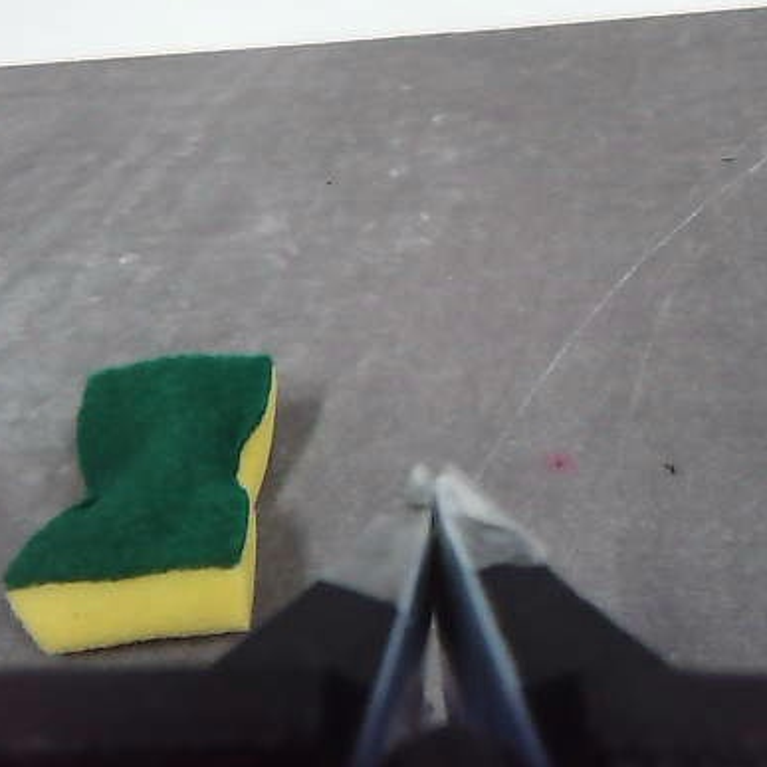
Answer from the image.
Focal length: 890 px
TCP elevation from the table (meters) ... 0.121
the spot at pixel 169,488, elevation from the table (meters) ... 0.031
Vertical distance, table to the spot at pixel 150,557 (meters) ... 0.032
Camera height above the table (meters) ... 0.216
